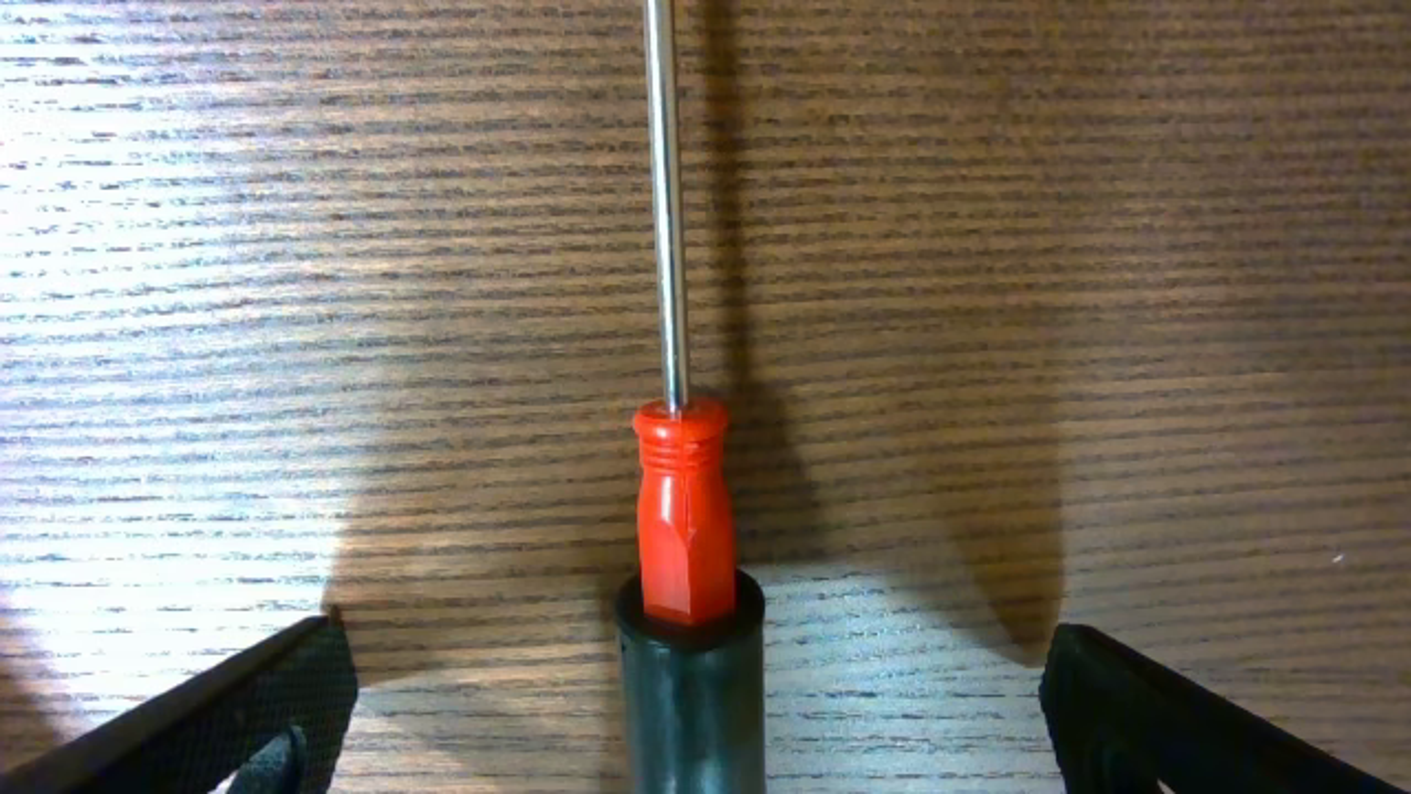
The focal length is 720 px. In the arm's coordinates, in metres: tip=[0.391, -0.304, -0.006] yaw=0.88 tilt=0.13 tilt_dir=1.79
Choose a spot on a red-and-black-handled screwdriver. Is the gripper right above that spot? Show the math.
Red-and-black-handled screwdriver: pixel (693, 603)
Spot straight below the gripper: (697, 657)
Offset right in the picture ≈ -0.002 m
Offset up in the picture ≈ 0.017 m
Picture right, in the arm's axes = (cos(yaw), sin(yaw)) = (cos(0.88), sin(0.88)) = (0.637, 0.771)
Picture up, in the arm's axes = (-sin(yaw), cos(yaw)) = (-0.771, 0.637)
Move = offset right · picture right + offset up · picture up = -0.002 · (0.637, 0.771) + 0.017 · (-0.771, 0.637) = (-0.014, 0.009) m
Goal = tip + move = (0.391, -0.304) + (-0.014, 0.009) = (0.377, -0.295) m
Distance to move = √((-0.014)² + 0.009²) = 0.017 m
Lined up (within 0.02 m)? 0.017 < 0.02, so yes
